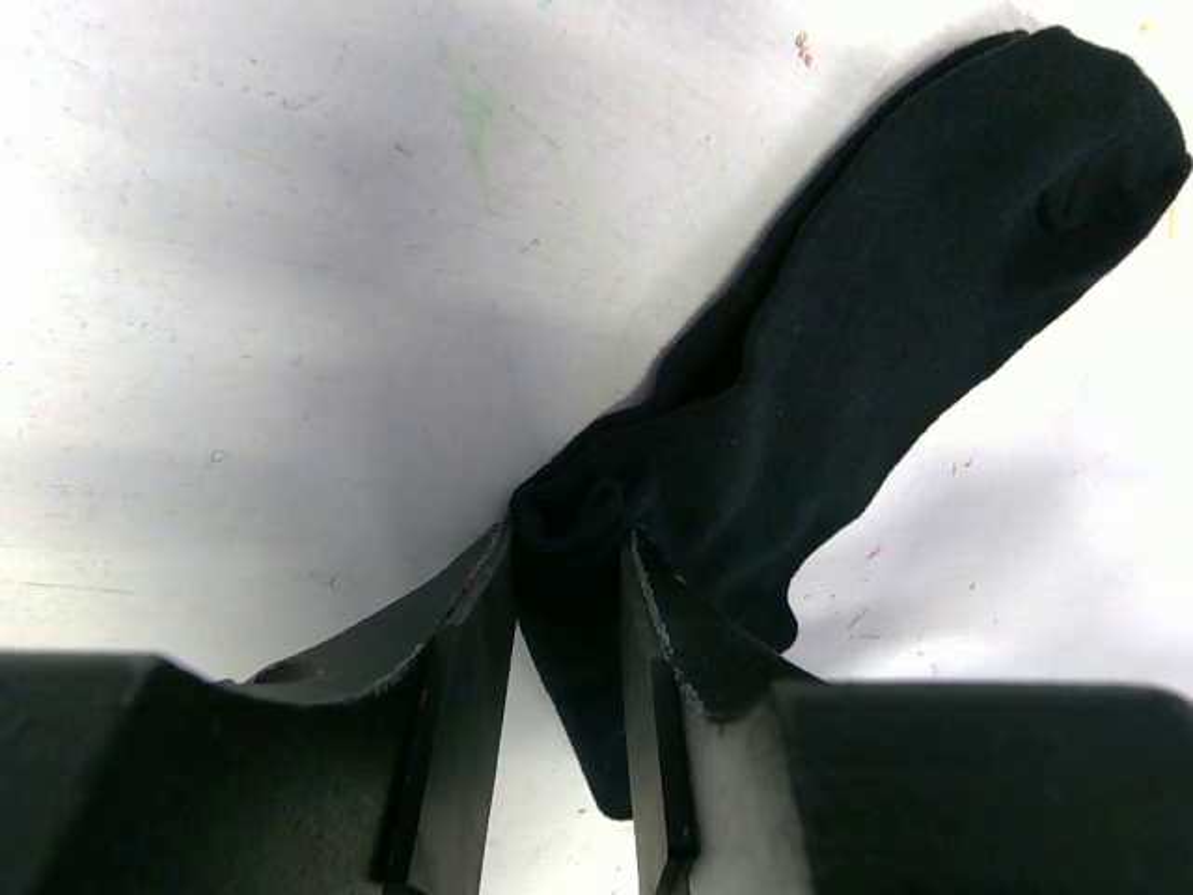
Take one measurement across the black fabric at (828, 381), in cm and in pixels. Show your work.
True size ≈ 19.4 cm
Endpoints: (544, 682), (1131, 62)
Size in the image = √((1131 − 544)² + (682 − 62)²) = 854 px
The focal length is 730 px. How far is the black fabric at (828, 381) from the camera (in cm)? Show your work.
Depth = focal length × true size / size in the image = 730 × 19.4 / 854 = 16.6 cm
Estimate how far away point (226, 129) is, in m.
0.10
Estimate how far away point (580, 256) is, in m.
0.13
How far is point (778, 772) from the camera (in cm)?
3.4
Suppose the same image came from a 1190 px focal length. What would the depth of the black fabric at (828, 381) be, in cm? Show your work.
Depth = focal length × true size / size in the image = 1190 × 19.4 / 854 = 27.0 cm
